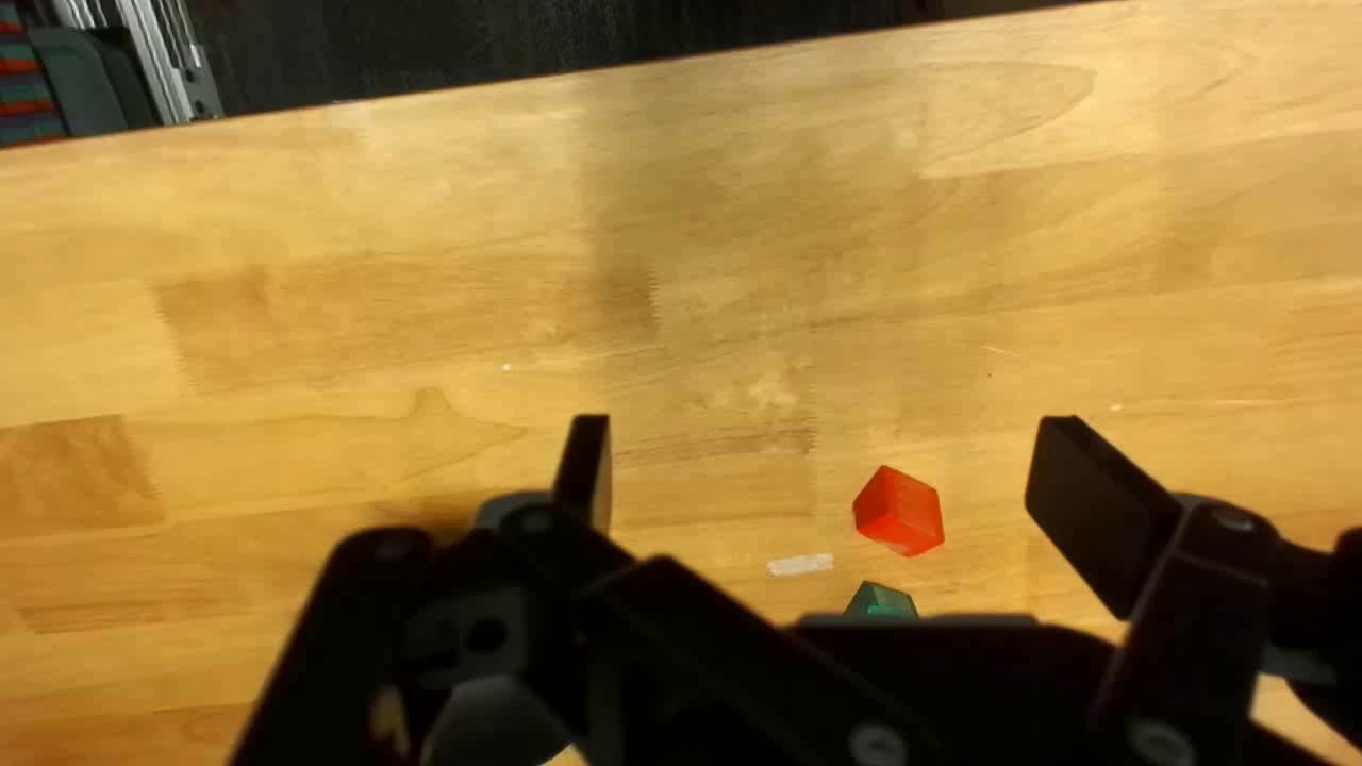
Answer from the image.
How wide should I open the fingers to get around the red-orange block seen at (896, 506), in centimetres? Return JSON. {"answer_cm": 5.2}
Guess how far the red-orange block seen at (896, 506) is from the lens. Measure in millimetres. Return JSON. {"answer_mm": 449}
